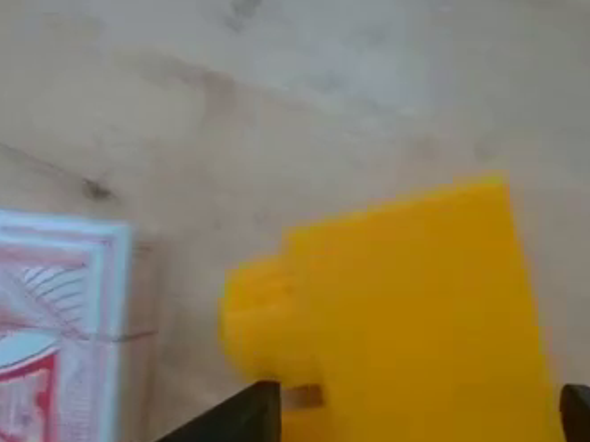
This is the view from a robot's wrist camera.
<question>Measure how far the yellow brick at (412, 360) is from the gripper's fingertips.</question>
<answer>1.4 cm</answer>
